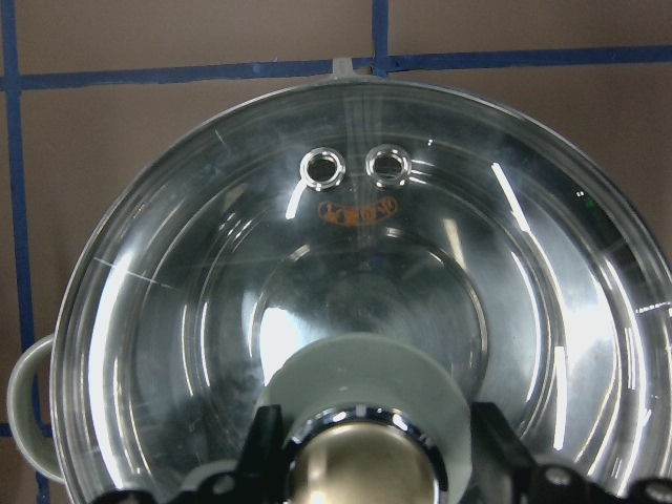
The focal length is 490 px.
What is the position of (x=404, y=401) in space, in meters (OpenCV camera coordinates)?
(0.018, 0.044, 0.139)

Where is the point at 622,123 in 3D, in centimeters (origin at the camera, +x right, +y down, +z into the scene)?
(17.2, -7.7, 29.7)

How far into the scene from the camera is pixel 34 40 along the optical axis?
315 mm

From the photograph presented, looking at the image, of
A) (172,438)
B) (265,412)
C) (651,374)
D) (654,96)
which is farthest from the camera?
(654,96)

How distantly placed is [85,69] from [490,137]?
0.268 metres

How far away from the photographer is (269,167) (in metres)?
0.204

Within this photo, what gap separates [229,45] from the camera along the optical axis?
308 millimetres

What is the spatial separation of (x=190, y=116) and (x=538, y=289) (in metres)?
0.234

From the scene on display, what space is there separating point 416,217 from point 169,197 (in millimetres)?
104

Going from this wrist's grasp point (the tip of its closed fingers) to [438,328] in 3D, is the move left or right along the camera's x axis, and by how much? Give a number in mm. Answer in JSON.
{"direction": "right", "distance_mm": 34}

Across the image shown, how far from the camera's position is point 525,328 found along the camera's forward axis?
0.702 ft

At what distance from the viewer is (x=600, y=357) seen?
195mm

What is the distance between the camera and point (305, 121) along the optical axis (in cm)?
19.6

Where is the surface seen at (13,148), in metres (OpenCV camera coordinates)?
(-0.220, -0.067, 0.322)

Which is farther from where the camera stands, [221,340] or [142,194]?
[221,340]

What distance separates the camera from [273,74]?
0.307m

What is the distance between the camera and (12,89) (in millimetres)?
319

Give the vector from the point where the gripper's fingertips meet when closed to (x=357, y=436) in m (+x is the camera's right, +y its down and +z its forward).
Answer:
(-0.007, -0.011, -0.034)

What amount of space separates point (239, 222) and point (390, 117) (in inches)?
3.08

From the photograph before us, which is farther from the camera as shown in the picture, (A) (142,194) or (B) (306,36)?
(B) (306,36)

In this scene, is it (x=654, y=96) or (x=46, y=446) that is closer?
(x=46, y=446)

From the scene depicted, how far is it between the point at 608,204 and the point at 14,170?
13.83 inches

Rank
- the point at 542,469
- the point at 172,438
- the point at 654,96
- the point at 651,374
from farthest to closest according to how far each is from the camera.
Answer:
the point at 654,96, the point at 172,438, the point at 651,374, the point at 542,469

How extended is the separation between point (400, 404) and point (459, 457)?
2.6cm

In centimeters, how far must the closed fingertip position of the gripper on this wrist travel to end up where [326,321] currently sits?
7.3

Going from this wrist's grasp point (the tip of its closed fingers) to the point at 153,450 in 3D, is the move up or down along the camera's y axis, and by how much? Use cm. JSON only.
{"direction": "down", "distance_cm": 2.4}

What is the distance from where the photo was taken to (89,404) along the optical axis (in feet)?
0.615
